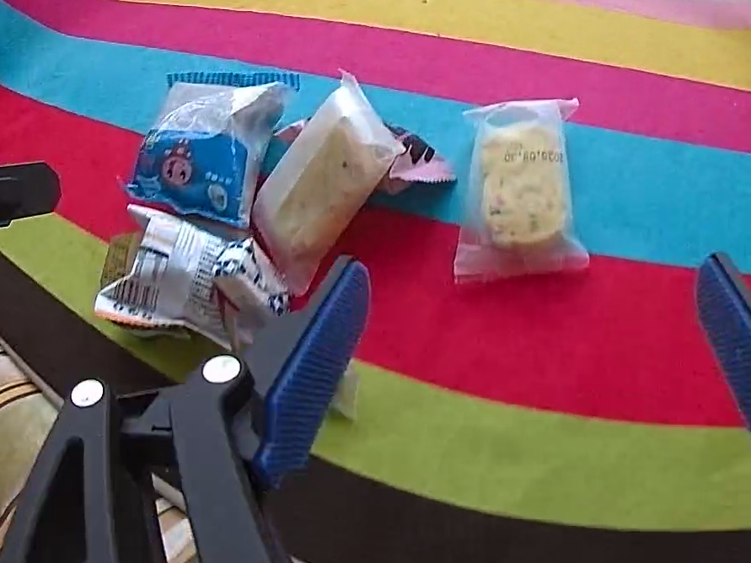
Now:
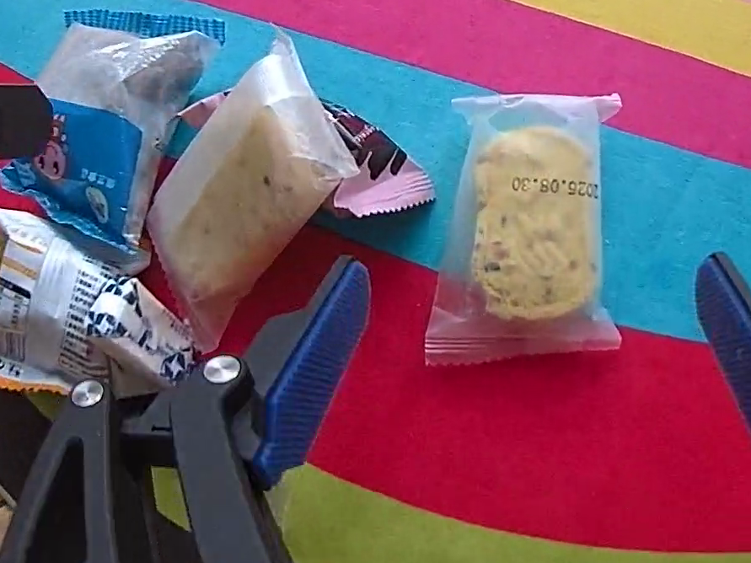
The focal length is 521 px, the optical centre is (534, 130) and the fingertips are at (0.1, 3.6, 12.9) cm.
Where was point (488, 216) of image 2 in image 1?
[491, 180]
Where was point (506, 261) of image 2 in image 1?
[504, 207]
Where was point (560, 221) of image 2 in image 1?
[539, 178]
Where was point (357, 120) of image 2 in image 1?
[400, 129]
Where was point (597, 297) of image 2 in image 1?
[569, 228]
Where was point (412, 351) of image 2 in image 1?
[445, 275]
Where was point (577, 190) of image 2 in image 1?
[548, 157]
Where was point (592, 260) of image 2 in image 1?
[563, 203]
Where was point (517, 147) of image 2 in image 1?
[507, 136]
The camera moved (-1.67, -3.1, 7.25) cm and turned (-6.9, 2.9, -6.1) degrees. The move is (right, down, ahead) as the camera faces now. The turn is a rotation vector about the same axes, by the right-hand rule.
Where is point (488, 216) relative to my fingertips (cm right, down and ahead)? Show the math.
In image 1: (491, 180)
Lens distortion: small
Without the rotation = (491, 180) rotated by (6.9, -2.9, 6.1) degrees = (463, 111)
Shift in y = 111 - 216 = -105 px
Pixels from centre = 111 - 130 = -19 px
Depth = (focal length * move down - pixels from centre * move ahead) / shift = (521 * (-3.1) - (-19) * 7.25) / (-105) = (-1615.1 - (-137.75)) / (-105) = -1477.35 / (-105) = 14.1 cm
Right of the camera = (x - centre x) * depth / focal length = (488 - 534) * 14.1 / 521 = -1.2 cm
Down from the camera = (y - centre y) * depth / focal length = (216 - 130) * 14.1 / 521 = 2.3 cm
Offset = (right, down, depth) - fingertips = (-1.2, 2.3, 14.1) - (0.1, 3.6, 12.9) = (-1.3, -1.3, 1.2) cm
Between the fingers? maybe
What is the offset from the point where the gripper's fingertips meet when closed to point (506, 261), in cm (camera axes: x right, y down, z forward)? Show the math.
In image 1: (504, 207)
Lens distortion: small
Without the rotation = (504, 207) rotated by (6.9, -2.9, 6.1) degrees = (473, 139)
Shift in y = 139 - 261 = -122 px
Pixels from centre = 139 - 130 = 9 px
Depth = (focal length * move down - pixels from centre * move ahead) / shift = (521 * (-3.1) - 9 * 7.25) / (-122) = (-1615.1 - 65.25) / (-122) = -1680.35 / (-122) = 13.8 cm
Right of the camera = (x - centre x) * depth / focal length = (506 - 534) * 13.8 / 521 = -0.7 cm
Down from the camera = (y - centre y) * depth / focal length = (261 - 130) * 13.8 / 521 = 3.5 cm
Offset = (right, down, depth) - fingertips = (-0.7, 3.5, 13.8) - (0.1, 3.6, 12.9) = (-0.8, -0.1, 0.9) cm
Between the fingers? maybe
